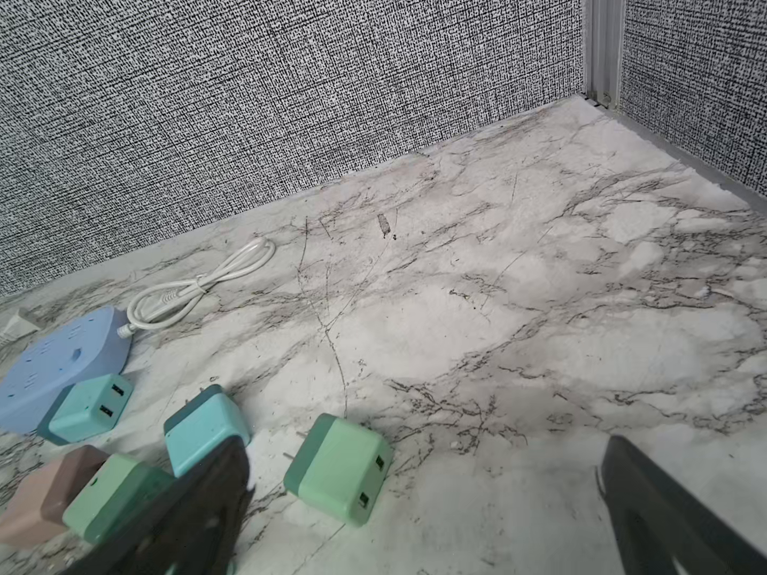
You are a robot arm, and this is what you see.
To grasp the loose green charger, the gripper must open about 5 cm.
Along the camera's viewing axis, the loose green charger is 19 cm out.
